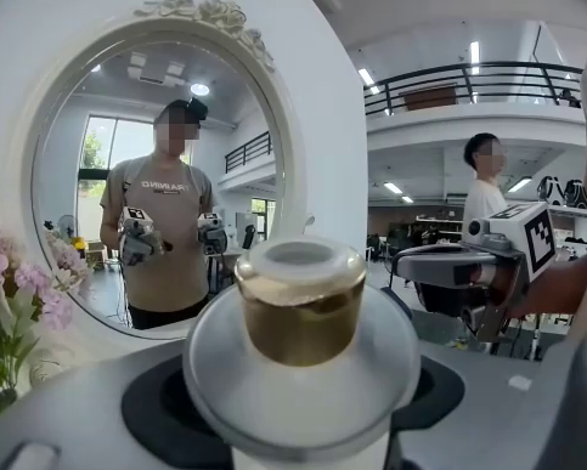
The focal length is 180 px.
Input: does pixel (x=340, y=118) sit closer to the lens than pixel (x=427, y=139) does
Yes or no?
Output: Yes
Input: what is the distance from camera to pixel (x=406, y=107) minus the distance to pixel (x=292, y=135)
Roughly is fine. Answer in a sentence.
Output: The difference in camera distance, pixel (x=406, y=107) minus pixel (x=292, y=135), is 195cm.
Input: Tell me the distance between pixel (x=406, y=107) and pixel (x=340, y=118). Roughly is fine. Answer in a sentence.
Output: distance from pixel (x=406, y=107) to pixel (x=340, y=118) is roughly 281cm
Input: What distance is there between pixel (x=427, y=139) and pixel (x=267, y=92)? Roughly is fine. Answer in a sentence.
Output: The vector from pixel (x=427, y=139) to pixel (x=267, y=92) has a length of 275cm.
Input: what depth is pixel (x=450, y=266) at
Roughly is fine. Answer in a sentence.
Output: The range from the camera to pixel (x=450, y=266) is 14cm.
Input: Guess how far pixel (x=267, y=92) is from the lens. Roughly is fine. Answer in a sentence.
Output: Measured from the camera, pixel (x=267, y=92) is 36cm away.
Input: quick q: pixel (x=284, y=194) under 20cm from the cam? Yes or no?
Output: No
